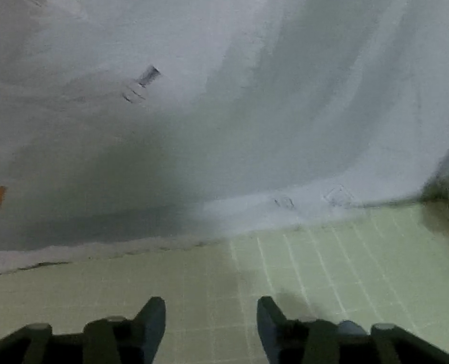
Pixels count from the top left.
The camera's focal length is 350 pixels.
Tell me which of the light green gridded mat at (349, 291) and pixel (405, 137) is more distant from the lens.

I'd go with pixel (405, 137).

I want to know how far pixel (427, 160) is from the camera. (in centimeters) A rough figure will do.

About 51 centimeters from the camera.

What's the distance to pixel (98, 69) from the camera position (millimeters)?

It's roughly 426 millimeters from the lens.

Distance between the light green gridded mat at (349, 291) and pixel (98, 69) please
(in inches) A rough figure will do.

approx 16 inches

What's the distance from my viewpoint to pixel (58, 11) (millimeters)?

Around 382 millimeters.

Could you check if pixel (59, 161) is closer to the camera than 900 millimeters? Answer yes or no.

Yes.

